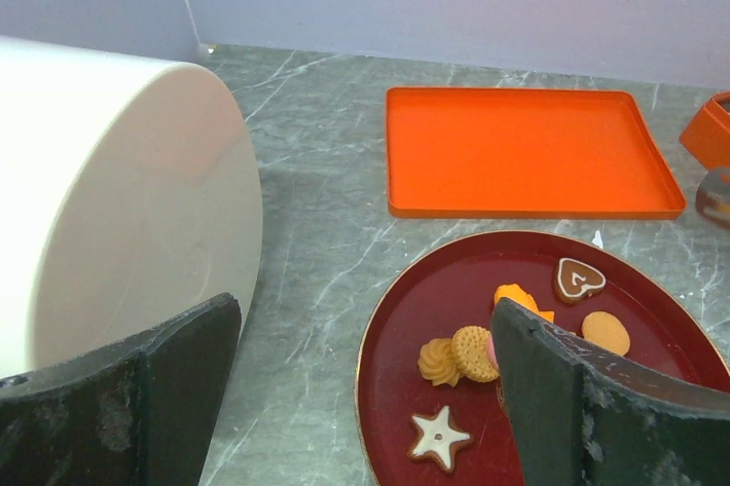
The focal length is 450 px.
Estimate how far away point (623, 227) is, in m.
0.47
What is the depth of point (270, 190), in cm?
48.5
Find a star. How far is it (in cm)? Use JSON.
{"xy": [440, 437], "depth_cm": 33.3}
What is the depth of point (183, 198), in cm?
24.5
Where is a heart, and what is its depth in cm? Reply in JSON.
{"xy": [578, 278], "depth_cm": 41.5}
